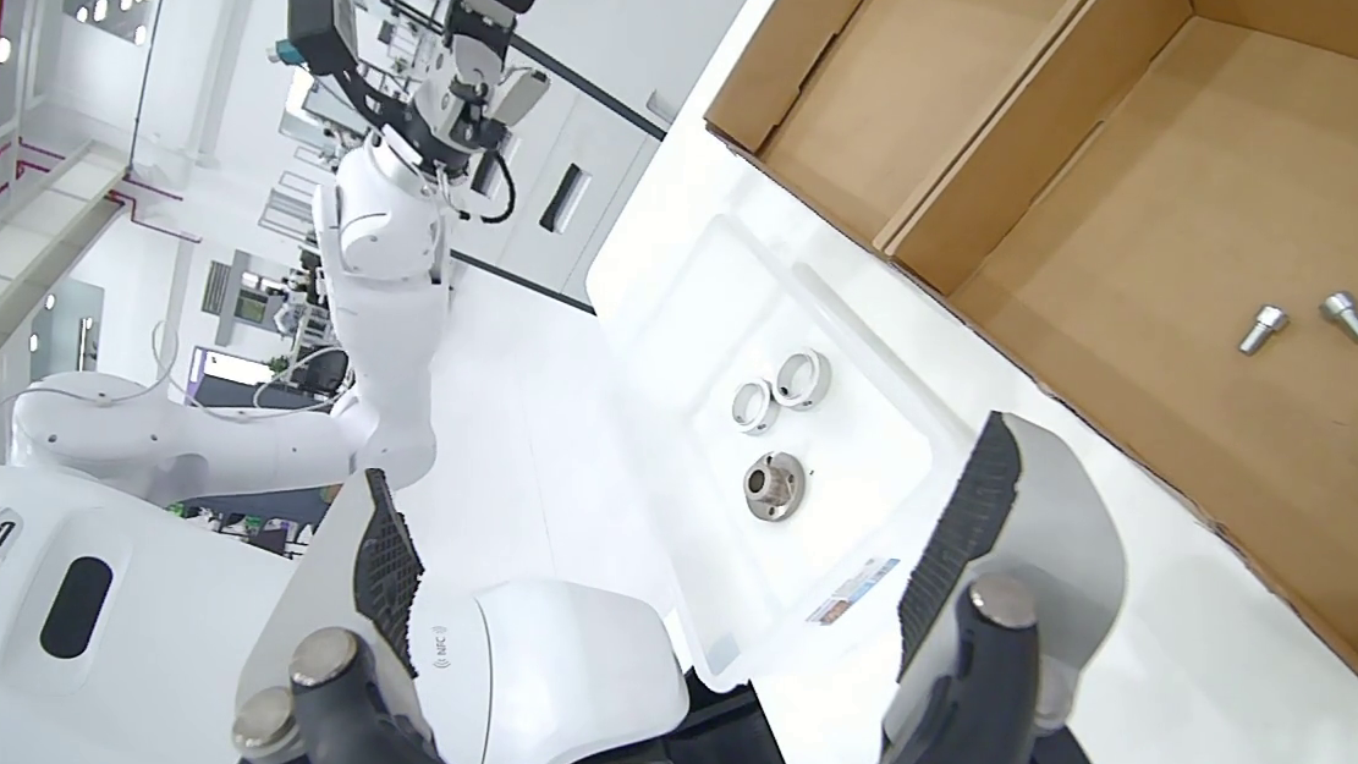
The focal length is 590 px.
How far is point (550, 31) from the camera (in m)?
0.858
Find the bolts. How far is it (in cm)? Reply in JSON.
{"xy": [1264, 325], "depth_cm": 23.9}
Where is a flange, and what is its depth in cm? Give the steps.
Position in the image: (773, 481)
Opposite edges: (744, 494), (805, 481)
Apparent size = sqrt((805 - 744)**2 + (494 - 481)**2) = 62 px
Real size ~ 4.9 cm
Distance = focal length * real size / apparent size = 590 * 4.9 / 62 = 46.6 cm
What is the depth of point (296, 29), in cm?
35.1
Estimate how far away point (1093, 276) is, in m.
0.312
